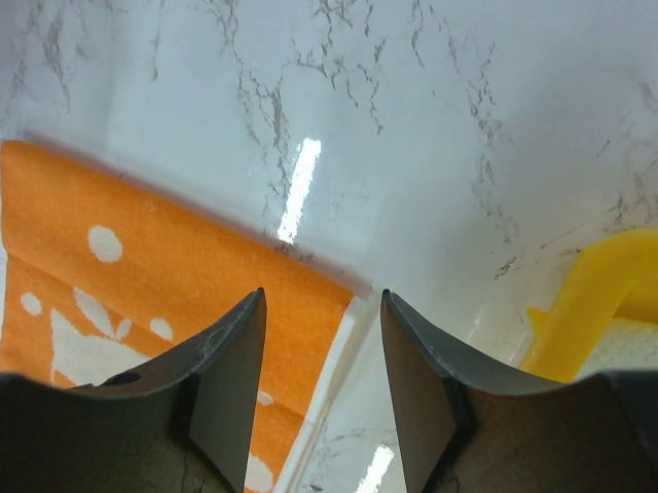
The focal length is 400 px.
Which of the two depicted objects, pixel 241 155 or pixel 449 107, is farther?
pixel 241 155

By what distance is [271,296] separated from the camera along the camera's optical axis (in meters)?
0.207

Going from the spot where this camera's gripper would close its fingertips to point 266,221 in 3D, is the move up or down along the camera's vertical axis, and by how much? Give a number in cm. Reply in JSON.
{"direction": "up", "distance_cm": 3.5}

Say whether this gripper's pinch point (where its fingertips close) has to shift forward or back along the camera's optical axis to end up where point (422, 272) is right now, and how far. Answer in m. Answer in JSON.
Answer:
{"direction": "forward", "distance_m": 0.046}

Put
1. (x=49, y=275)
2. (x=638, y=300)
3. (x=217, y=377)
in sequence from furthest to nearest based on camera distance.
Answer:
1. (x=49, y=275)
2. (x=638, y=300)
3. (x=217, y=377)

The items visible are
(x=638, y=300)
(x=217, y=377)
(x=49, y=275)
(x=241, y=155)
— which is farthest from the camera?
(x=49, y=275)

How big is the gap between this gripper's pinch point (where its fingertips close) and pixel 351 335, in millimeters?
73

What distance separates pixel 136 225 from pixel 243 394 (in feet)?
0.509

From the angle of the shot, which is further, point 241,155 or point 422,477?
point 241,155

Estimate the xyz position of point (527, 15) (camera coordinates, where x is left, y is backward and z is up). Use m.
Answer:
(-0.079, -0.157, 0.091)

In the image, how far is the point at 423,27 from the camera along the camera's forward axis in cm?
16.9

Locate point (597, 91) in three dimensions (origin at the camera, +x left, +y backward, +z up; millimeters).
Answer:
(-106, -155, 61)

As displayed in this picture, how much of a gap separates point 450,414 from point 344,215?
5.55 inches

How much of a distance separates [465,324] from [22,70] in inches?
11.69

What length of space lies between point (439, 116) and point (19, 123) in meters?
0.261

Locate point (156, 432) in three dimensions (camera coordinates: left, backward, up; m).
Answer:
(0.024, -0.056, -0.026)

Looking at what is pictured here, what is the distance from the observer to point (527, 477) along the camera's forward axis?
0.160 ft

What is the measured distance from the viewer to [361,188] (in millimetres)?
194

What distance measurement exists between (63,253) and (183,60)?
0.147 meters

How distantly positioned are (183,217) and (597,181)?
19.7 centimetres

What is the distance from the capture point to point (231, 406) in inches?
3.83

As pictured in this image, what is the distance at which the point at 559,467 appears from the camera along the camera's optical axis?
0.138ft

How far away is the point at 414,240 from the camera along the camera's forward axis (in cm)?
19.2

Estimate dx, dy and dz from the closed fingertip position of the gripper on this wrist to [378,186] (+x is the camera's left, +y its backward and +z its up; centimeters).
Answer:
(-2.6, -4.2, 5.0)

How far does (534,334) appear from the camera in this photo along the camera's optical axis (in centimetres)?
17.2

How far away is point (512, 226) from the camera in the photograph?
17.7cm

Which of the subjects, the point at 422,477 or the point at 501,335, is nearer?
the point at 422,477
